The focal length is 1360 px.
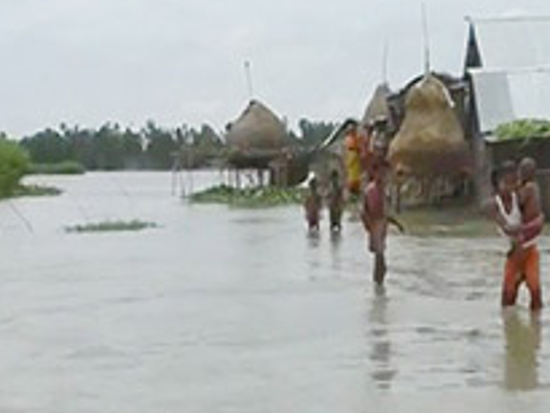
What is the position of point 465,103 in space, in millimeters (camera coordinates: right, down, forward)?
(3621, -1973, 25705)

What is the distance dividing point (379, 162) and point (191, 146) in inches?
1155

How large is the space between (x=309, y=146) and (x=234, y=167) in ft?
7.45

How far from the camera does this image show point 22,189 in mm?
48093

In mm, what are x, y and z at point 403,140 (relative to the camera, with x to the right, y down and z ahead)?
(2328, -1193, 24587)

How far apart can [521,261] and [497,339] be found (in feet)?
3.61

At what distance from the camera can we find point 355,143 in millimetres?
21422

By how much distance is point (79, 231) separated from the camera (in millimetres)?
25546

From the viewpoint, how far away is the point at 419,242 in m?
18.9

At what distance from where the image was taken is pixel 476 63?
26.6 meters

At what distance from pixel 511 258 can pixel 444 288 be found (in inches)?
101

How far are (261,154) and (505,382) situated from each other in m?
30.2

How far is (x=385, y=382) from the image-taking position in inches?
311

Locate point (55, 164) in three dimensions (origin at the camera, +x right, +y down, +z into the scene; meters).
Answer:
(-10.37, -2.00, 66.46)

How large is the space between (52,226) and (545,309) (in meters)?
18.4

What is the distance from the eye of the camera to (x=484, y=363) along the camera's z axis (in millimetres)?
8329

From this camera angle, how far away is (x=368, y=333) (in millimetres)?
9937

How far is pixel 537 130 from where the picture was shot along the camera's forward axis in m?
21.8
